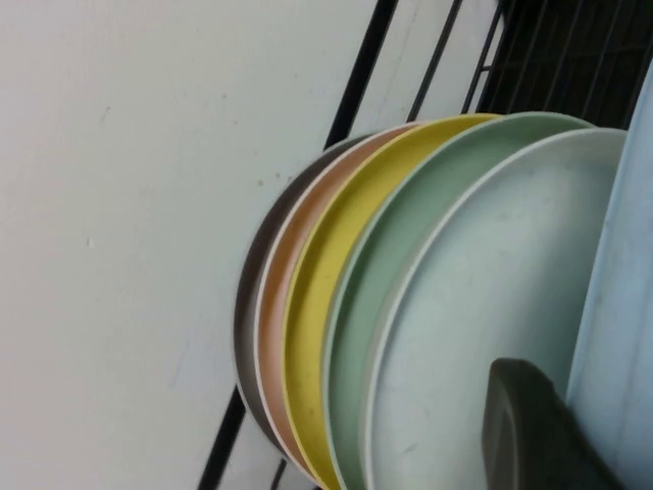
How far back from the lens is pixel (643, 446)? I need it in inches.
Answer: approx. 3.7 in
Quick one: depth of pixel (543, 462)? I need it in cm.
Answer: approx. 7.8 cm
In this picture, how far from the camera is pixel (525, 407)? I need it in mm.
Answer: approx. 92 mm
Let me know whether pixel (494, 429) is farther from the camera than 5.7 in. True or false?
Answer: false
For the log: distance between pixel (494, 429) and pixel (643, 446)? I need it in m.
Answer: approx. 0.023 m
